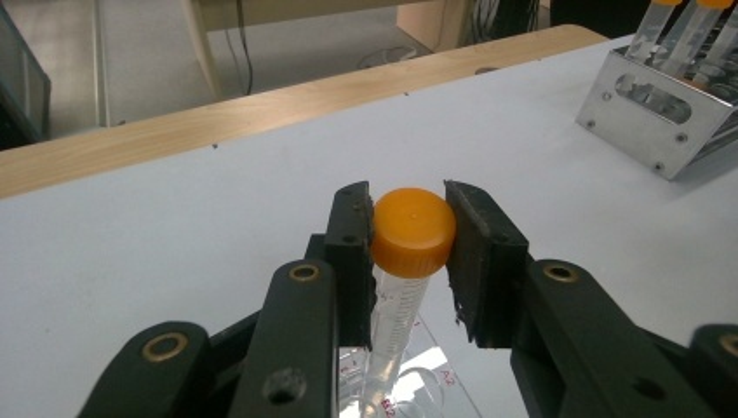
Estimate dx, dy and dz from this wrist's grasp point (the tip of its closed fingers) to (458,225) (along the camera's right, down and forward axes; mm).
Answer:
(12, 2, -18)

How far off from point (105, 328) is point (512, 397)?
22.7cm

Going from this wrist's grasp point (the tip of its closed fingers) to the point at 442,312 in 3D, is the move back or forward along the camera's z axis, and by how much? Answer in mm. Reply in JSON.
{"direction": "forward", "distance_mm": 116}

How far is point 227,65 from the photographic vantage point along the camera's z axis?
4.865 ft

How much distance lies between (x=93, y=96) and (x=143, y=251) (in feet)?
5.882

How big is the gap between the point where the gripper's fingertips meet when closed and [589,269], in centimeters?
20.3

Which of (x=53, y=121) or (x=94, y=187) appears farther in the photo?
(x=53, y=121)

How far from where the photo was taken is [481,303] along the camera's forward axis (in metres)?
0.079

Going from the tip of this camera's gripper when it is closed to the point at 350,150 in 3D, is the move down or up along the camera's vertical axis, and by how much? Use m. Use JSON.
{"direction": "up", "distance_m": 0.053}

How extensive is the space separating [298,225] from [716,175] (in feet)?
1.179

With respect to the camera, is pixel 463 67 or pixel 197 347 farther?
pixel 463 67

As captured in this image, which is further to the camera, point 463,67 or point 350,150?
point 463,67

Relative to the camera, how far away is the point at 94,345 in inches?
8.07

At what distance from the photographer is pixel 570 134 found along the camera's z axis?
0.361 metres

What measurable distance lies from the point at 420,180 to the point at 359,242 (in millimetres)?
238

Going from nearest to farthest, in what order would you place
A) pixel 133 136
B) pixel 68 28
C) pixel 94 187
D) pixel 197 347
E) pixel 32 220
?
pixel 197 347 < pixel 32 220 < pixel 94 187 < pixel 133 136 < pixel 68 28

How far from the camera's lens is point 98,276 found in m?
0.235

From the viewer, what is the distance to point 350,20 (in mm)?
2323

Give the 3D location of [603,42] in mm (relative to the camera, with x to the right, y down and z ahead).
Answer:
(326, -231, 520)

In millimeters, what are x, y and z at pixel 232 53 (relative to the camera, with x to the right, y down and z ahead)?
(-517, -593, 1431)

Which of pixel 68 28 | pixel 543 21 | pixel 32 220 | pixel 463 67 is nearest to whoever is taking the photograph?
pixel 32 220

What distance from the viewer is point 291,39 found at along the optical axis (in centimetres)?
209.2

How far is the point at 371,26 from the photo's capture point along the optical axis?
7.383 feet

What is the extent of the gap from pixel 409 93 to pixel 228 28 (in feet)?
3.898

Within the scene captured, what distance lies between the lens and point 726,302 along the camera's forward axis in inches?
9.44

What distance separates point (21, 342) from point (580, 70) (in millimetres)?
566

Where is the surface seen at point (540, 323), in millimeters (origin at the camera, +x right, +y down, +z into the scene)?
(30, 20, 65)
